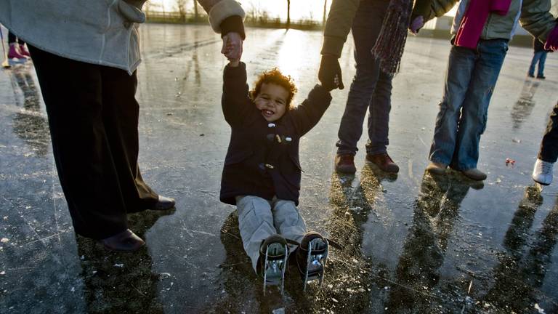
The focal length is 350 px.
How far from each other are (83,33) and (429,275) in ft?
6.16

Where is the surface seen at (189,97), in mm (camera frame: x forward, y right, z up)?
(4883, -1243, 831)

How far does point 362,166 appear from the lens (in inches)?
119

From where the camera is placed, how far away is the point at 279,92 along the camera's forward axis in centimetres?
203

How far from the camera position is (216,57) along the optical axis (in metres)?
9.25

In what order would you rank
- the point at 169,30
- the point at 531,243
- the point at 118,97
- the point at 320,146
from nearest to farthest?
1. the point at 118,97
2. the point at 531,243
3. the point at 320,146
4. the point at 169,30

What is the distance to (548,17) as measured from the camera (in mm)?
2783

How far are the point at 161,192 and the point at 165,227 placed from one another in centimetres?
44

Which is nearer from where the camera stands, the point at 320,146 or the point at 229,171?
the point at 229,171

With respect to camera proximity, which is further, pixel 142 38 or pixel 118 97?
pixel 142 38

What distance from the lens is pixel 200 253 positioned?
175 centimetres

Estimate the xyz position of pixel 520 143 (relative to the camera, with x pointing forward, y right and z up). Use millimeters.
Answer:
(3910, 2681, 149)

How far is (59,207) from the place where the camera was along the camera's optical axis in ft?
6.72

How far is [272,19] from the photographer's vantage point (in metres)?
36.6

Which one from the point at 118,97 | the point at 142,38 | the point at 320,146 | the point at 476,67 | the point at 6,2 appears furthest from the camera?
the point at 142,38

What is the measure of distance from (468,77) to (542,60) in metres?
8.54

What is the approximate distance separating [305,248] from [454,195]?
1.64 m

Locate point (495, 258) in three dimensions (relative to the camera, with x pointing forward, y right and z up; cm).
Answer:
(189, 116, -54)

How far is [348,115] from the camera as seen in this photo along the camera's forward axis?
9.65 ft

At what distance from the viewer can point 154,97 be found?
15.5 ft

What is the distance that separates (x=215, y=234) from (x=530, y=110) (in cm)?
586

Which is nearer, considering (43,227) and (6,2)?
(6,2)

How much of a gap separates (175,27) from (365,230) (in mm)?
22281
